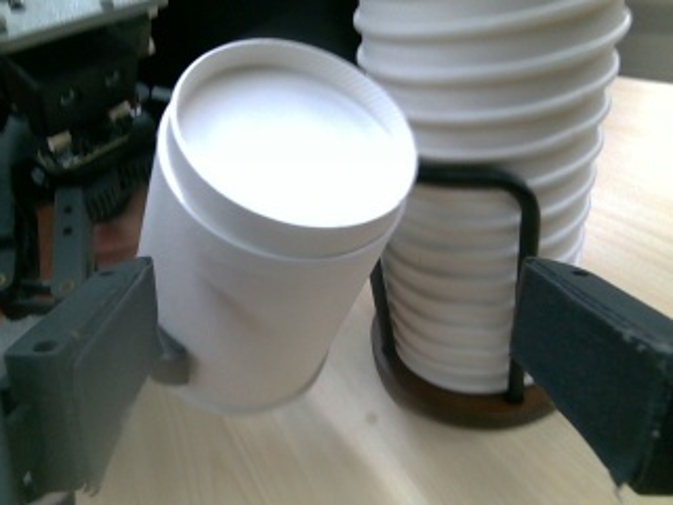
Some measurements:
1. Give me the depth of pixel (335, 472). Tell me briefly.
About 21.3 cm.
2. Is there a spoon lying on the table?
No, there's no spoon in view.
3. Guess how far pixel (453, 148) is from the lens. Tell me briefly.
Estimated at 15.3 cm.
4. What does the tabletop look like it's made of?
Light-coloured wood or a wood-look laminate
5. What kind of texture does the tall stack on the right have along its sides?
It has repeated raised horizontal ridges where the stacked rims show.
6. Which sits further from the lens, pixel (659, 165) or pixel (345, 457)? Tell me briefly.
Pixel (659, 165), by depth.
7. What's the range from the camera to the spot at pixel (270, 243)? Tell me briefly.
That's 9.4 cm.
